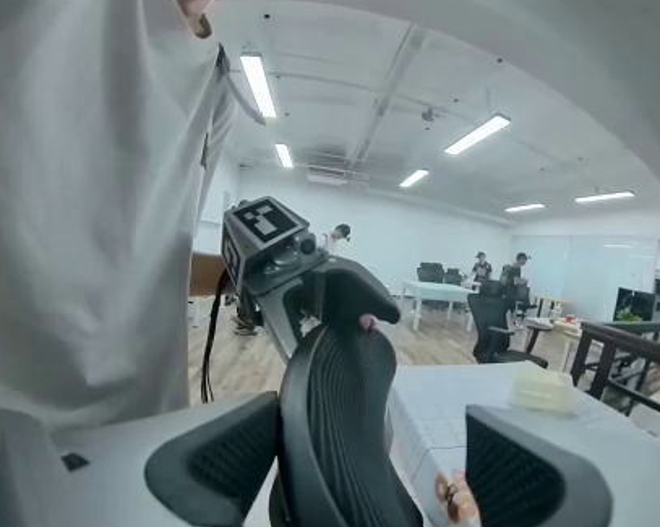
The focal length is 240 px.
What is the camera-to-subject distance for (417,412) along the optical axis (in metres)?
0.594

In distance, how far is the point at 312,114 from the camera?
12.552 ft

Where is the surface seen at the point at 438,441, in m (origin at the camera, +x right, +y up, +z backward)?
(0.254, -0.439, -0.471)

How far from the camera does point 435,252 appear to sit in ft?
18.322

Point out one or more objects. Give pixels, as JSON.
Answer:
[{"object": "mesh backrest", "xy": [338, 424]}]

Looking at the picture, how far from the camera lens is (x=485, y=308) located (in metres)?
1.886

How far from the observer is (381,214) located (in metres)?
5.641

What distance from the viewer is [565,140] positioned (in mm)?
2699

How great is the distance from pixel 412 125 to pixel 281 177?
321.9 cm

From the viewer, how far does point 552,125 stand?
253.8cm

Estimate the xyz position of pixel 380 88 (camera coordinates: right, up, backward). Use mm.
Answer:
(590, 2342, -2868)

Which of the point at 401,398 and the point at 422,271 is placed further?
the point at 422,271

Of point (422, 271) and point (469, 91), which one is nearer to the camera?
point (469, 91)

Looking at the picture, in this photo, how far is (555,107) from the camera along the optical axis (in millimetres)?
2177

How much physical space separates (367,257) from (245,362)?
13.164 ft

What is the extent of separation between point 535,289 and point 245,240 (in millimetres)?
7166

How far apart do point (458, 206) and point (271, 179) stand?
457.6 centimetres

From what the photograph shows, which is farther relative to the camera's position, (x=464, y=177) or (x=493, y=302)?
(x=464, y=177)
